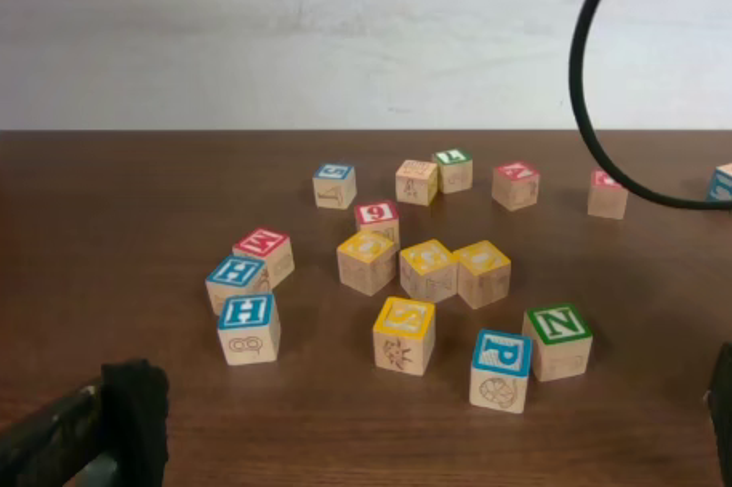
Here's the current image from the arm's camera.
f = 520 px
To switch this shot from landscape to portrait, suppose you rotate it a quarter turn to the right, clockwise. Would the blue-faced cube located at (249, 317) then sit below or above the stray cube located at (502, 361)?
[A] below [B] above
Answer: [B] above
On a mirror-reversed display of this view, which side of the blue-faced cube located at (249, 317) would the stray cube located at (502, 361) show up on, right or left?
[A] left [B] right
Answer: [A] left
